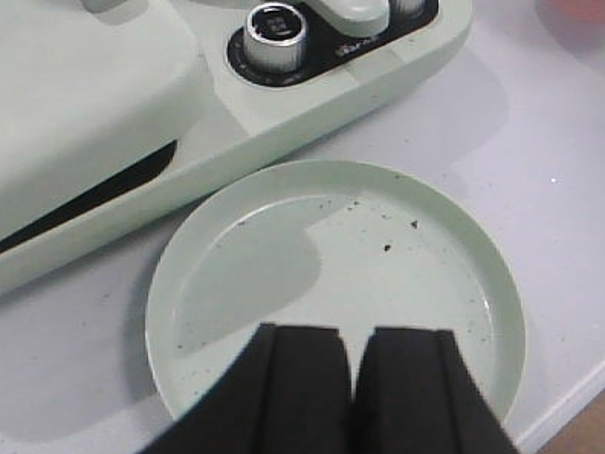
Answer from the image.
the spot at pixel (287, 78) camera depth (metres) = 0.395
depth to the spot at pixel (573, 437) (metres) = 1.165
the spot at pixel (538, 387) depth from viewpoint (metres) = 0.374
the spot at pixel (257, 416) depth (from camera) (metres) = 0.090
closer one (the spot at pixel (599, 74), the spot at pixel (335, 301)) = spot at pixel (335, 301)
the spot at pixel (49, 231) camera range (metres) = 0.336
